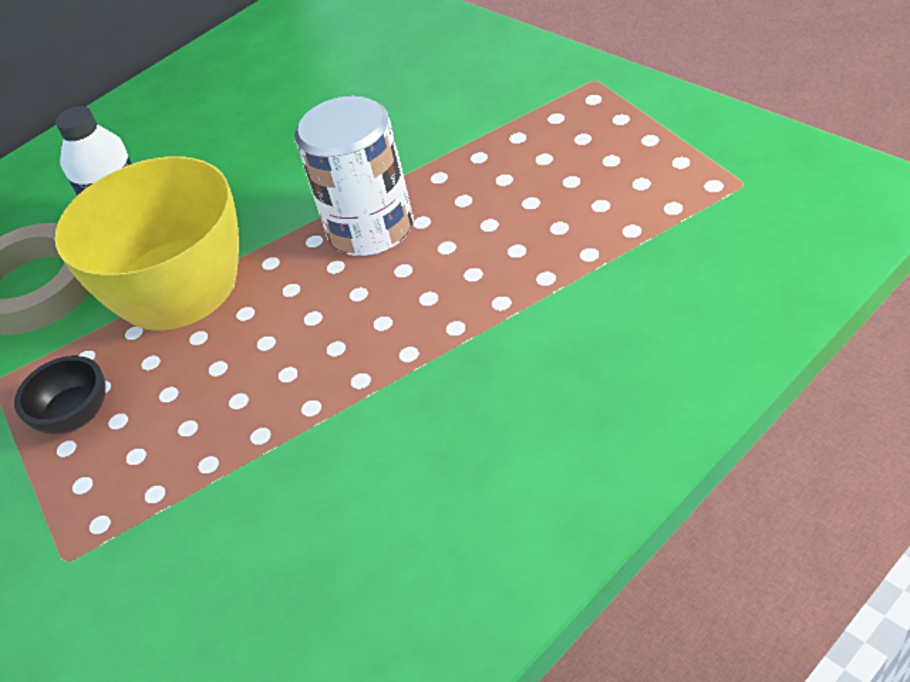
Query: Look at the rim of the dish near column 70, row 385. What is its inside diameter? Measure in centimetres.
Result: 5.7 centimeters
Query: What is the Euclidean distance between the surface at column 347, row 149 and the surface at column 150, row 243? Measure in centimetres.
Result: 22.2 centimeters
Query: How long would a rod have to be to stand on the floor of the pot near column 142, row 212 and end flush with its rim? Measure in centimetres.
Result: 7.3 centimeters
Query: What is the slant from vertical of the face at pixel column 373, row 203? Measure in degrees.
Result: 0 degrees
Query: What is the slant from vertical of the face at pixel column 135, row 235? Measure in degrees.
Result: 18 degrees
